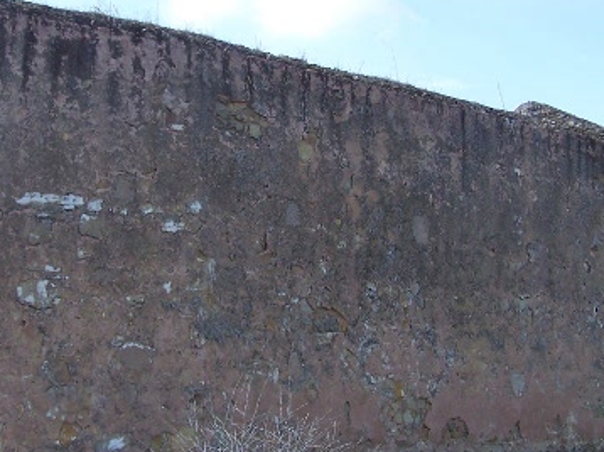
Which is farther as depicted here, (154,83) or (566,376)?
(566,376)

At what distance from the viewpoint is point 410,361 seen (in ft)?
35.2

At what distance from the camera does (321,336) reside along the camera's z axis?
9.89 meters

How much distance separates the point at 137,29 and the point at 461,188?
4.50m

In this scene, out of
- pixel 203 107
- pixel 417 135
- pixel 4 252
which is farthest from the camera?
pixel 417 135

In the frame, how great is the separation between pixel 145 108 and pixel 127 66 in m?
0.39

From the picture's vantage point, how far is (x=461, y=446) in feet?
36.8

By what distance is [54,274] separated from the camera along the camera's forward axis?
7.90m

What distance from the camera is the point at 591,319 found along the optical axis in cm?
1322

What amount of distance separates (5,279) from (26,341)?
19.7 inches

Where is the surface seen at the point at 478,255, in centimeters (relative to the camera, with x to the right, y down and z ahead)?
(195, 33, 1169)

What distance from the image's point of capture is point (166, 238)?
8.67 meters

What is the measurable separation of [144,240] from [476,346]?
4.58 m

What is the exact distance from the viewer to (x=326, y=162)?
33.5 feet

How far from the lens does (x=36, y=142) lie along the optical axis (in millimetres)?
7915

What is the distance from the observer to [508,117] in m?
12.4

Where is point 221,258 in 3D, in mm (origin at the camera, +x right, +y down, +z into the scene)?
(-714, 291, 9082)

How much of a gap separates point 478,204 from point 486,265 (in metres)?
0.69

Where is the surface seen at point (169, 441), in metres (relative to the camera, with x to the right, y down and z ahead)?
(-1.10, 1.78, 8.44)

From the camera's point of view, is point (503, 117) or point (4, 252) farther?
point (503, 117)

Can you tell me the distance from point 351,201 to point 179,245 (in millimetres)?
2288

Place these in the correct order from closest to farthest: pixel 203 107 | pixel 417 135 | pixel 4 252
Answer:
pixel 4 252 < pixel 203 107 < pixel 417 135

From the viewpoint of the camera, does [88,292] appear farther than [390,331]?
No
